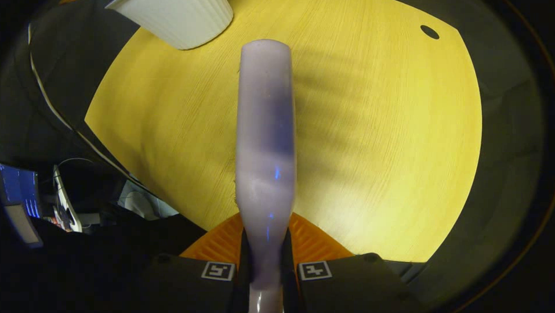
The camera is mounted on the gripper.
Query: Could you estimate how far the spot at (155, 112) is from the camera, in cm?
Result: 31.9cm
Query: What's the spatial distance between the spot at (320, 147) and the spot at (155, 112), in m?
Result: 0.334m
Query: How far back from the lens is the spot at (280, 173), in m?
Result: 0.104m
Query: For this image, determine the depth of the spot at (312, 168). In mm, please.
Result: 262mm
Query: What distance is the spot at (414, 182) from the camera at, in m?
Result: 0.230m
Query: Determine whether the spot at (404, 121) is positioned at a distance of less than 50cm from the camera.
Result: yes
